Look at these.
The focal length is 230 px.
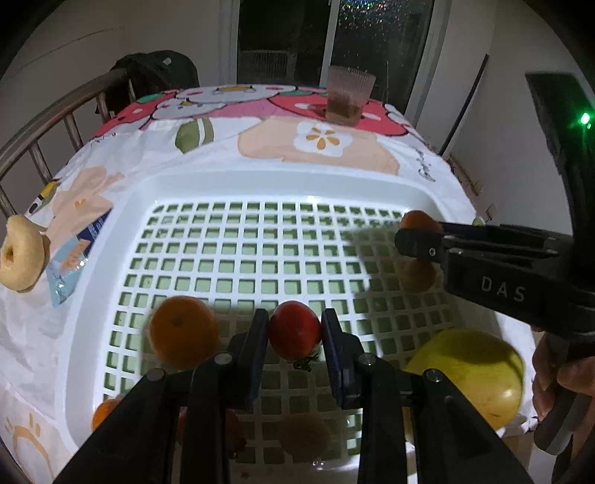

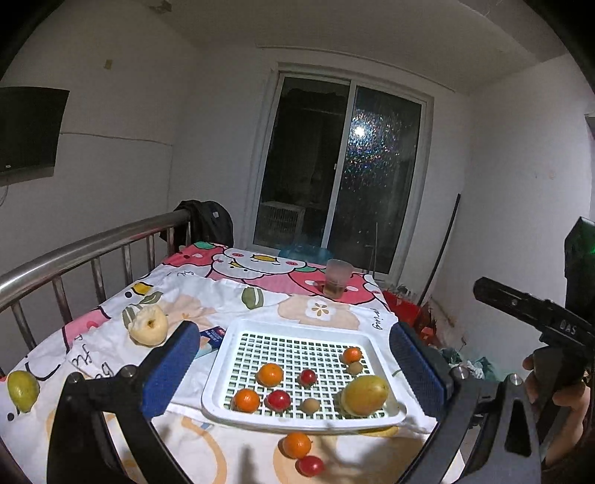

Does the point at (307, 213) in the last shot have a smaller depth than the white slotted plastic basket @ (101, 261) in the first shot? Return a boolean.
False

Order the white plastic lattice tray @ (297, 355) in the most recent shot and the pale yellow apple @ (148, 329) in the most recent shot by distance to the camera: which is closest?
pale yellow apple

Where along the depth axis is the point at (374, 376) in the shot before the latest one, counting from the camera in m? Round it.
0.07

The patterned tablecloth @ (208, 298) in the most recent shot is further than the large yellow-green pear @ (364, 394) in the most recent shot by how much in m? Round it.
0.28

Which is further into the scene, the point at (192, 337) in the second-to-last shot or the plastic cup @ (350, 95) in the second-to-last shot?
plastic cup @ (350, 95) in the second-to-last shot

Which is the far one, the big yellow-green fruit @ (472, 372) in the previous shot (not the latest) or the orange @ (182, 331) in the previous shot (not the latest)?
orange

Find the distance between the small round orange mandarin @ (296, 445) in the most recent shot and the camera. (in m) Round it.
0.22

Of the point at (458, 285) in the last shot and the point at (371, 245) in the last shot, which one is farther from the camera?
point at (371, 245) in the last shot

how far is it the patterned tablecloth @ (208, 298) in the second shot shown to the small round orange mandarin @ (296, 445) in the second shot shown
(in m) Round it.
0.43

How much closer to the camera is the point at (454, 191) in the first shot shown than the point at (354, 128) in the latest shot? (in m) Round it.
1.60

